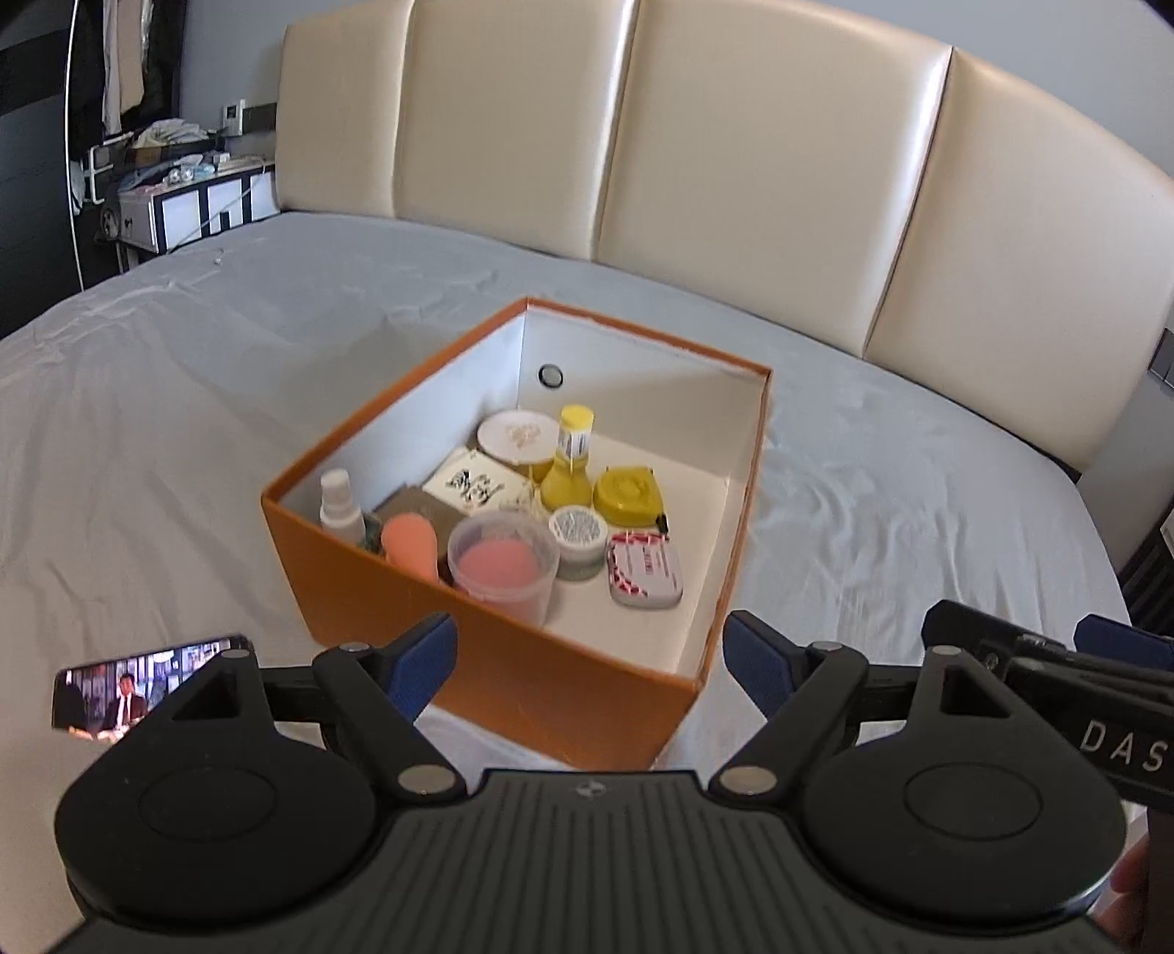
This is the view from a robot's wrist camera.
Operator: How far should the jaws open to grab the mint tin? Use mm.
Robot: 51
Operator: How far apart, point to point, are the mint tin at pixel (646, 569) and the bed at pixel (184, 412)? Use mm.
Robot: 480
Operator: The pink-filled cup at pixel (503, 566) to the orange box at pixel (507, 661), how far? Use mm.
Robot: 97
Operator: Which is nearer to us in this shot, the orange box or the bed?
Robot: orange box
